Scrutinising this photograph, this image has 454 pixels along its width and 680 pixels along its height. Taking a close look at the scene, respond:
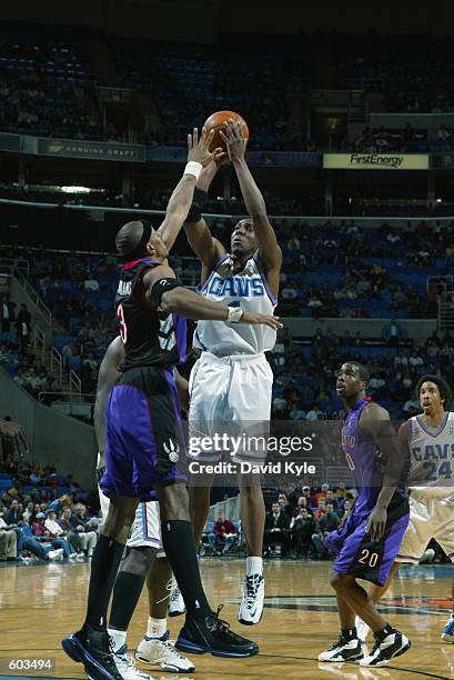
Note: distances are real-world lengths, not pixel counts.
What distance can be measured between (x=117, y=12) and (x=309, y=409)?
66.6 feet

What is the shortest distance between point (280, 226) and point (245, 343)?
26.8 meters

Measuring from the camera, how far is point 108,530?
16.5 ft

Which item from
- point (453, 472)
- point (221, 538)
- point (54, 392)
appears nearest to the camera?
point (453, 472)

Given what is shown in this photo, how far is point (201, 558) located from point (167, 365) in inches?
538

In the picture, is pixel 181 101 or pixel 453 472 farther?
pixel 181 101

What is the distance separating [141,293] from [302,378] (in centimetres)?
2143

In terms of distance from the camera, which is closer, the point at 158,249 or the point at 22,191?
the point at 158,249

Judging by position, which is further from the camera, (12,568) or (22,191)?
(22,191)

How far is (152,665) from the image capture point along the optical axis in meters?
5.53

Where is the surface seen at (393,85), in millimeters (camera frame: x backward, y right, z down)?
(-36438, 6242, -9550)

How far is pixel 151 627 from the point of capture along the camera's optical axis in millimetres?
5641

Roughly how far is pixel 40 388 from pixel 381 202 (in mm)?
16785

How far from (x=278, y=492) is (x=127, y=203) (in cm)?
1596

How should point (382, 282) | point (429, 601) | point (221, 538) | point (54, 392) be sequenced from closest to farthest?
point (429, 601), point (221, 538), point (54, 392), point (382, 282)

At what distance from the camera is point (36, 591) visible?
10734mm

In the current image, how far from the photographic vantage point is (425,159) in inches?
1307

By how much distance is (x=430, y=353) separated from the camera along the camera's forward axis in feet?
89.1

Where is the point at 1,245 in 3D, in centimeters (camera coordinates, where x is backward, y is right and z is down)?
(-3008, -697, -294)

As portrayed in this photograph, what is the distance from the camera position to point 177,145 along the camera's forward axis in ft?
108

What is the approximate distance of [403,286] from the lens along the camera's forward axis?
3081 cm

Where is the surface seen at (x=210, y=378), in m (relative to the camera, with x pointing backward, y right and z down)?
(-6.22, -0.11, 0.25)

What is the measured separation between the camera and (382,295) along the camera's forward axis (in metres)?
30.2
